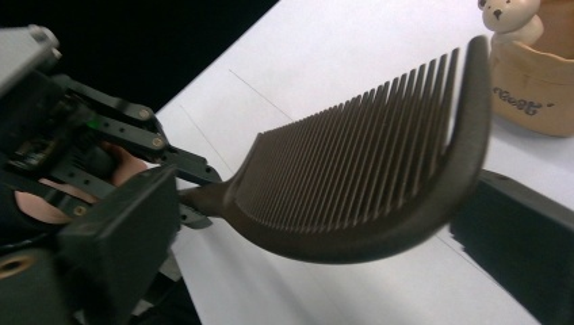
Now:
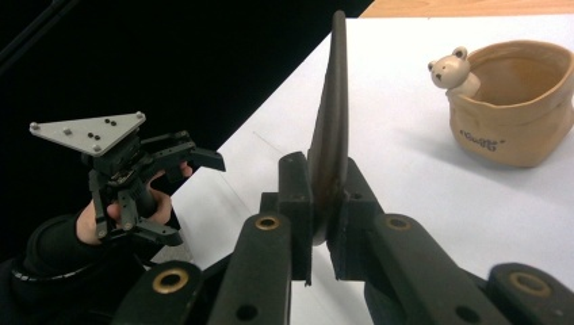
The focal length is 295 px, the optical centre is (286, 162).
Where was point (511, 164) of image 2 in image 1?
[544, 132]
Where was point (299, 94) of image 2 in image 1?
[288, 28]
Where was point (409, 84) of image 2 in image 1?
[423, 28]
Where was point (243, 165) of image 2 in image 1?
[218, 108]
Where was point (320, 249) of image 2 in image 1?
hidden
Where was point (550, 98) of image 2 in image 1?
out of view
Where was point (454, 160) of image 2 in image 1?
hidden
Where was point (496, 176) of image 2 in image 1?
[522, 144]
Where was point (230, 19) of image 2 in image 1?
out of view
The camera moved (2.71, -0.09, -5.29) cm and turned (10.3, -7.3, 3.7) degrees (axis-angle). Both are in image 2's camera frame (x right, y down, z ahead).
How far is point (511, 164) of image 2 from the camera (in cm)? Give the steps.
In image 1: (544, 132)
Lens distortion: small
Corrected for the turn = (544, 132) rotated by (-10.3, 7.3, -3.7) degrees = (615, 165)
Parallax in x = 615 − 511 = 104 px
Pixels from centre = 615 − 286 = 329 px
Depth = (focal length × move right − pixels from centre × move ahead) / parallax = (295 × 2.71 − 329 × (-5.29)) / 104 = (799.45 − (-1740.41)) / 104 = 2539.86 / 104 = 24.4 cm
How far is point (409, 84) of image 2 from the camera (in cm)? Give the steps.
In image 1: (423, 28)
Lens distortion: small
Corrected for the turn = (423, 28) rotated by (-10.3, 7.3, -3.7) degrees = (453, 72)
Parallax in x = 453 − 409 = 44 px
Pixels from centre = 453 − 286 = 167 px
Depth = (focal length × move right − pixels from centre × move ahead) / parallax = (295 × 2.71 − 167 × (-5.29)) / 44 = (799.45 − (-883.43)) / 44 = 1682.88 / 44 = 38.2 cm
